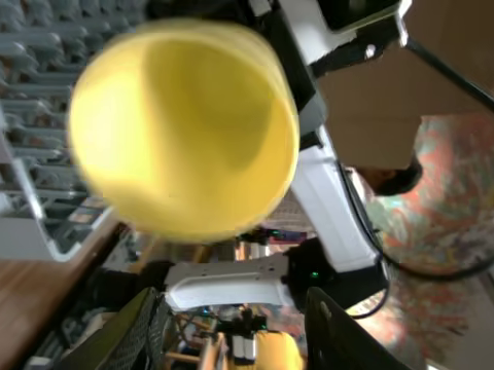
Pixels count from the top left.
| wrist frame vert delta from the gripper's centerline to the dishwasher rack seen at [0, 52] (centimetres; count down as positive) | -5 |
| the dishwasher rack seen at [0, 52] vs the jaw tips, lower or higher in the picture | higher |
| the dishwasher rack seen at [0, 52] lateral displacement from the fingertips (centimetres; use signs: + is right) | -22 |
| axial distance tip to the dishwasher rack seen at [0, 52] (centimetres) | 25 |
